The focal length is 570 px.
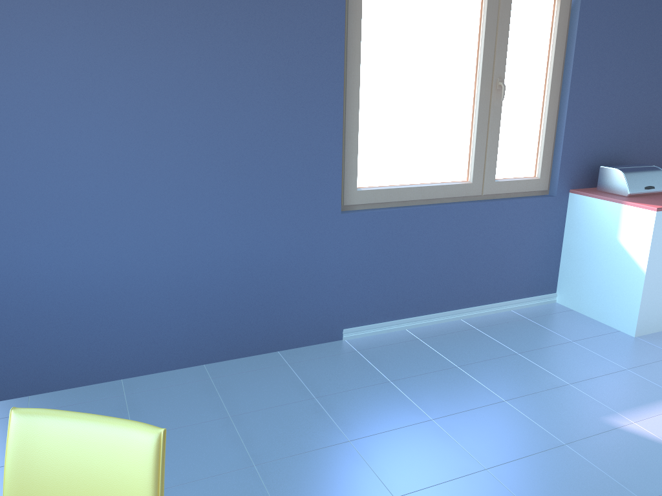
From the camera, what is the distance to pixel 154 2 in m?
2.35

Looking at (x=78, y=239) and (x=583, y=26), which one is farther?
(x=583, y=26)

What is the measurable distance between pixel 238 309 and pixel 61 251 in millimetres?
853

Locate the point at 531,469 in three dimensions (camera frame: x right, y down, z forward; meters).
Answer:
(0.74, 0.82, 2.11)

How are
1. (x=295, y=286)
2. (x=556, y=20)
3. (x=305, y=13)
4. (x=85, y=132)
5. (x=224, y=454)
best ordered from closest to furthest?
1. (x=224, y=454)
2. (x=85, y=132)
3. (x=305, y=13)
4. (x=295, y=286)
5. (x=556, y=20)

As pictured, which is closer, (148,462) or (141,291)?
(148,462)

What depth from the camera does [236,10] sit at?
8.18 ft

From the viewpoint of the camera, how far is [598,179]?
3.52 meters

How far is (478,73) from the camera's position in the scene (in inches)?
124

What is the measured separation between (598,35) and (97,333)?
3.19m

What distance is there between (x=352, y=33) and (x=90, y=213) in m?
1.48

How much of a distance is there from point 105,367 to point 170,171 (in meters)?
0.96

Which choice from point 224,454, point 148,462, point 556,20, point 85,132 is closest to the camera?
point 148,462

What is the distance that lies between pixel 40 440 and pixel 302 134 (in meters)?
1.91

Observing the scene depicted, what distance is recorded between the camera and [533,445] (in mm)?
2254

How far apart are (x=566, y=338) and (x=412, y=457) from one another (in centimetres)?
150

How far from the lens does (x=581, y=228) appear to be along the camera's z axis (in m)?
3.53

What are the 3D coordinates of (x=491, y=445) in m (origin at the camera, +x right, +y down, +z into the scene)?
(0.63, 0.78, 2.25)

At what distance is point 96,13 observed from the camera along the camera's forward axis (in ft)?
7.48

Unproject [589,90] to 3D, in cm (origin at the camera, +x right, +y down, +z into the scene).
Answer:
(156, -95, 344)

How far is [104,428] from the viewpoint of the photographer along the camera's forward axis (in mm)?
1147

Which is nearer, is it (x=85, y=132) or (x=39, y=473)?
(x=39, y=473)

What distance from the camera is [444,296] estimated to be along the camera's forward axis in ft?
11.1
